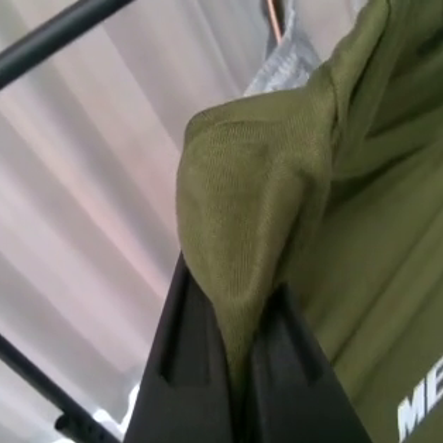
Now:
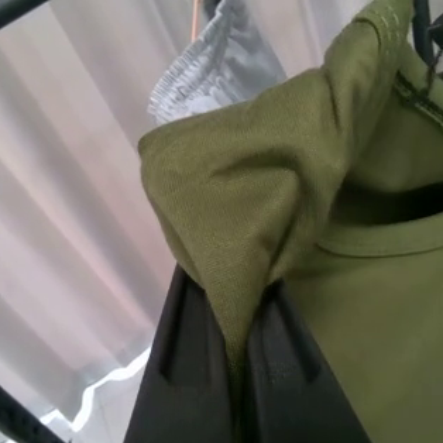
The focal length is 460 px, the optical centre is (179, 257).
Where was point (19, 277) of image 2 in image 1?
[67, 281]
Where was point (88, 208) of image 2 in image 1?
[134, 211]
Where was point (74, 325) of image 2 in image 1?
[120, 327]
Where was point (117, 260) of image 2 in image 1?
[163, 262]
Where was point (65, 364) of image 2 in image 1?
[112, 367]
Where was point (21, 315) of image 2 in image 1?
[70, 318]
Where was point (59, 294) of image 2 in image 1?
[107, 297]
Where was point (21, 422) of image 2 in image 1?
[88, 430]
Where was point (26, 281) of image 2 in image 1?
[74, 285]
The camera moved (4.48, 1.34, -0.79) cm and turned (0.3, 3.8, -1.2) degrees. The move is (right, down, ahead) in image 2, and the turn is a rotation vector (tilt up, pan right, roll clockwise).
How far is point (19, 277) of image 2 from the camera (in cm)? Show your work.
In image 1: (67, 281)
Lens distortion: small
Corrected for the turn = (67, 281) rotated by (-0.3, -3.8, 1.2) degrees = (34, 281)
Parallax in x = 34 - 19 = 15 px
Pixels from centre = 34 - 179 = -145 px
Depth = (focal length * move right - pixels from centre * move ahead) / parallax = (460 * 4.48 - (-145) * (-0.79)) / 15 = (2060.8 - 114.55) / 15 = 1946.25 / 15 = 129.8 cm
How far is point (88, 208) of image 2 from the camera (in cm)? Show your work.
In image 1: (134, 211)
Lens distortion: small
Corrected for the turn = (134, 211) rotated by (-0.3, -3.8, 1.2) degrees = (104, 212)
Parallax in x = 104 - 88 = 16 px
Pixels from centre = 104 - 179 = -75 px
Depth = (focal length * move right - pixels from centre * move ahead) / parallax = (460 * 4.48 - (-75) * (-0.79)) / 16 = (2060.8 - 59.25) / 16 = 2001.55 / 16 = 125.1 cm
